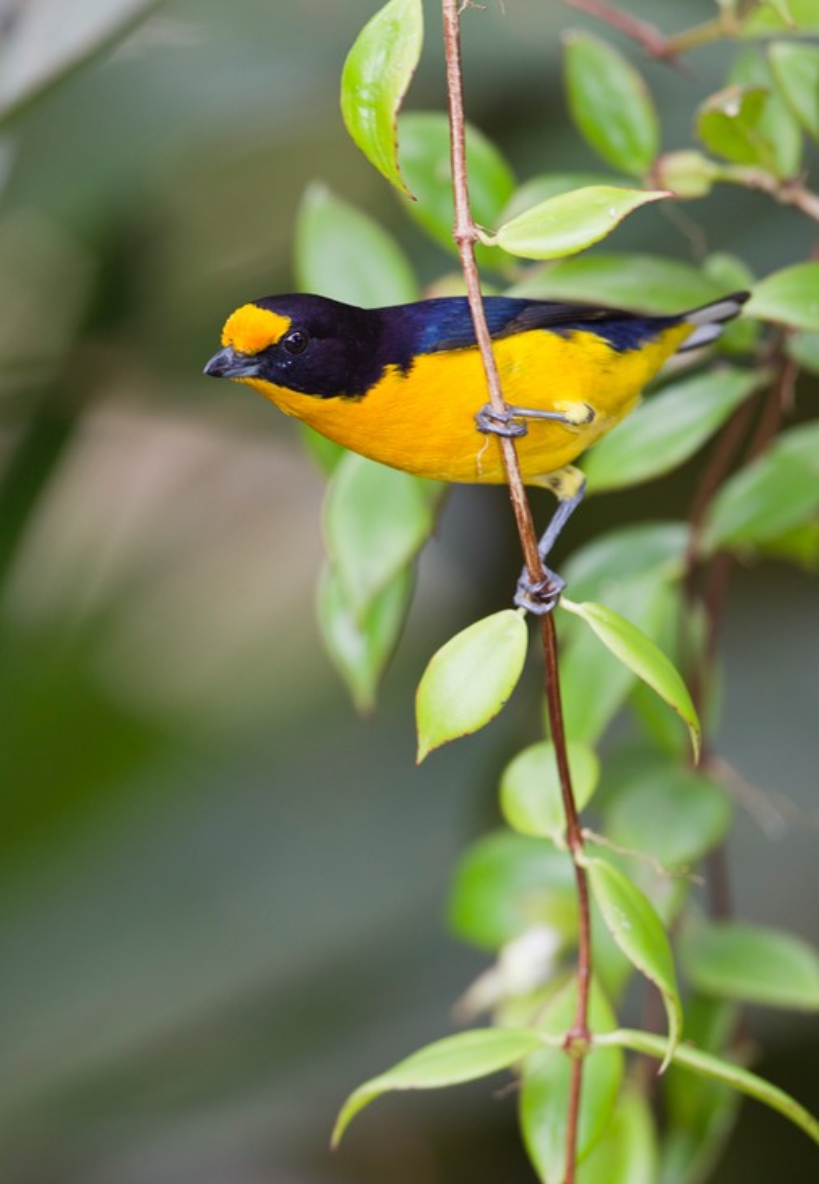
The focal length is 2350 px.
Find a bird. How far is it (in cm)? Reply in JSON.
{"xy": [443, 385], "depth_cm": 46.8}
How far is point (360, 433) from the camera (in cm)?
46.9
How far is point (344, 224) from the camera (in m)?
0.54
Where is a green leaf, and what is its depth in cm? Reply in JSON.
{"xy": [626, 592], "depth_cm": 54.6}
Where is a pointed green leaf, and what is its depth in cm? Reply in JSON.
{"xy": [443, 1066], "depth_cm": 43.8}
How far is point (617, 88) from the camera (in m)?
0.52
